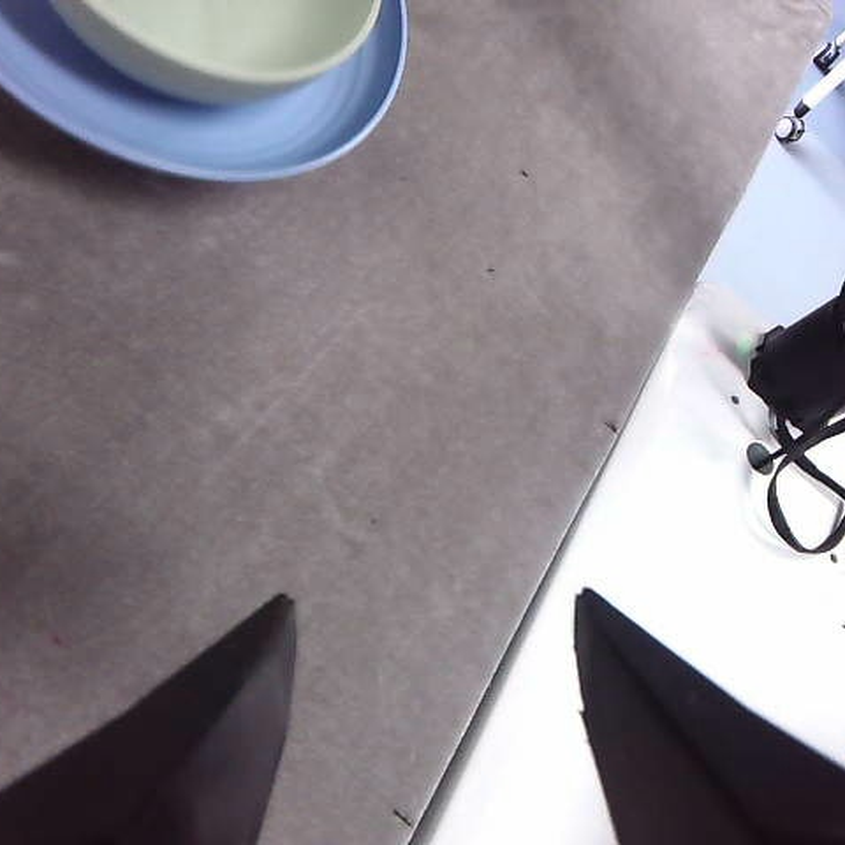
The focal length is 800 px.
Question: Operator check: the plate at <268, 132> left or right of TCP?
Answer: left

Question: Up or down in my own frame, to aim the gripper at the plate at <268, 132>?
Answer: up

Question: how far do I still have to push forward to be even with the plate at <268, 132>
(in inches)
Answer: 12.4

